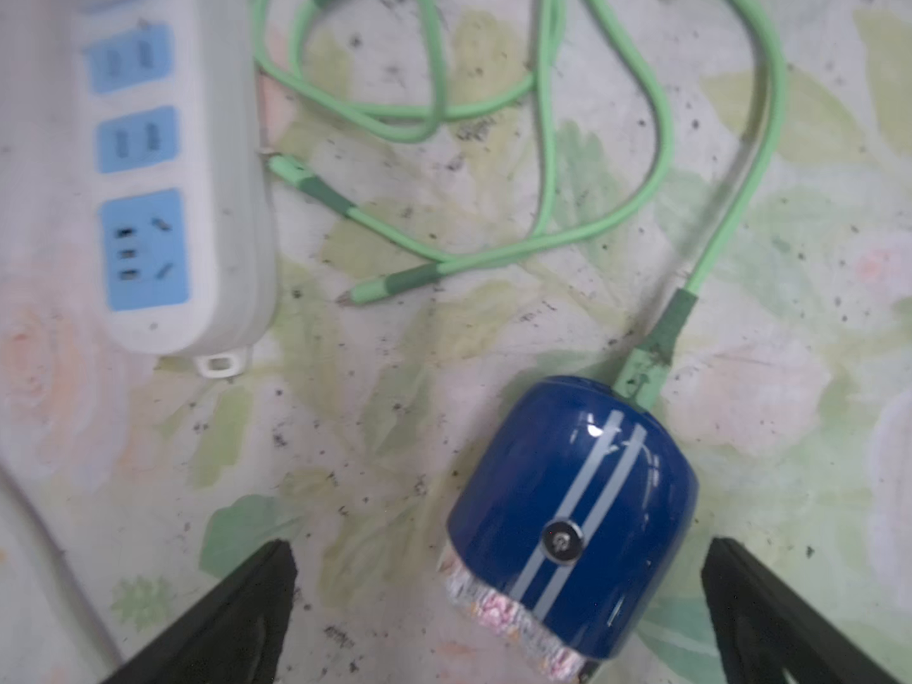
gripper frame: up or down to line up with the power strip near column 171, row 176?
Up.

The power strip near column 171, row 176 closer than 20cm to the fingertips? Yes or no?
Yes.

